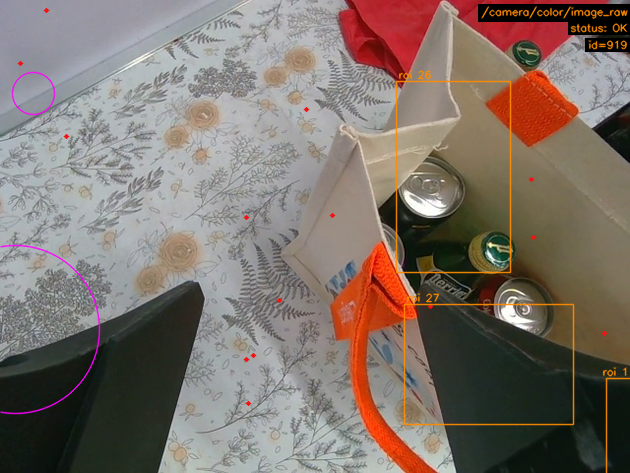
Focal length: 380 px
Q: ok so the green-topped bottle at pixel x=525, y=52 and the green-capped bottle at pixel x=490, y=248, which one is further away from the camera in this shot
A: green-topped bottle
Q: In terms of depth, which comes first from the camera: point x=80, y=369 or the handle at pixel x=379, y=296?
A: point x=80, y=369
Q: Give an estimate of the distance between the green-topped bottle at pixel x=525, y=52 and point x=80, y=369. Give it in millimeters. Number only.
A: 353
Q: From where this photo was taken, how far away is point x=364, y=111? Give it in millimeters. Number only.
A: 489
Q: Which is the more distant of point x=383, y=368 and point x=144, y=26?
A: point x=144, y=26
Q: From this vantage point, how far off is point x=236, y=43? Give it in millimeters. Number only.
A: 497
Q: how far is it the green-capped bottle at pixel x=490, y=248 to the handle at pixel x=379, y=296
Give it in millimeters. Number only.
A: 113
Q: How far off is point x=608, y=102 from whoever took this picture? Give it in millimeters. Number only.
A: 529
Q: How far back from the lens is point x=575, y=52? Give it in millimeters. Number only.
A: 547
